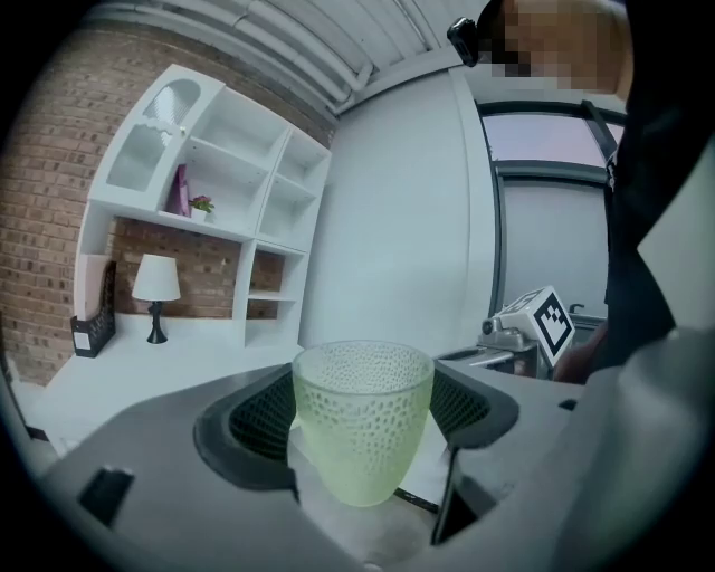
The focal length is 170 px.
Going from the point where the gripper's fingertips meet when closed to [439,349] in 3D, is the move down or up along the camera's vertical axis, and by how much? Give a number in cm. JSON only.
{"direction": "down", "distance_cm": 20.9}

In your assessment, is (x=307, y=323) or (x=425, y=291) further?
(x=307, y=323)

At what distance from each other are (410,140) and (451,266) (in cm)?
77.4

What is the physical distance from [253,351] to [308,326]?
443 millimetres

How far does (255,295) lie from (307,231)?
0.43 meters

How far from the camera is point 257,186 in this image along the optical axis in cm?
71.7

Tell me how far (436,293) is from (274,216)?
0.97m

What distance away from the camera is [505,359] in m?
0.12

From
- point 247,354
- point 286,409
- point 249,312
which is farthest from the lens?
point 249,312

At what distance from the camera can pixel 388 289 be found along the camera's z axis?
2.539 ft

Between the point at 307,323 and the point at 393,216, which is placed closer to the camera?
the point at 393,216

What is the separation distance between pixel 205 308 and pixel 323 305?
67.9 centimetres

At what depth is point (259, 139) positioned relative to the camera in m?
0.72

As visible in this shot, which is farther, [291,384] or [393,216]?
[393,216]

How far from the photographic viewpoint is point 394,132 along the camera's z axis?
0.84m

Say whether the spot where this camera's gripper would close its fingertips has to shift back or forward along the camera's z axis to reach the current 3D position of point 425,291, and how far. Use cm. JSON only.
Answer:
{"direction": "forward", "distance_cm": 56.4}

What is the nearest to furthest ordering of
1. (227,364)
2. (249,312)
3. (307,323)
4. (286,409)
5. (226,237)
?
(286,409)
(227,364)
(226,237)
(249,312)
(307,323)

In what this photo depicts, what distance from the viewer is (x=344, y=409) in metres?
0.06

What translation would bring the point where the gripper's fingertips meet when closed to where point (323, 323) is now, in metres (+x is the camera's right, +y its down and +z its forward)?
(-0.229, 0.191, 0.889)

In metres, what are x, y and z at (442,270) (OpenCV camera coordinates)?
(0.335, -0.051, 0.638)

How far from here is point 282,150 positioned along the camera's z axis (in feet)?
2.13

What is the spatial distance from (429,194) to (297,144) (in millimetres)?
784

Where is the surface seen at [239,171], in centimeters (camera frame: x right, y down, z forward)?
(-57.1, -53.3, 61.3)

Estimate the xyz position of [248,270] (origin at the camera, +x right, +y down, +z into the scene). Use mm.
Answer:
(-475, -54, 644)

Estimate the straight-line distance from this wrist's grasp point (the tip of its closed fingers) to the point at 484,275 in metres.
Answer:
0.60

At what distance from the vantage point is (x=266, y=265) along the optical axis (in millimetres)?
985

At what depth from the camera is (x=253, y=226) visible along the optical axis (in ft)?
2.09
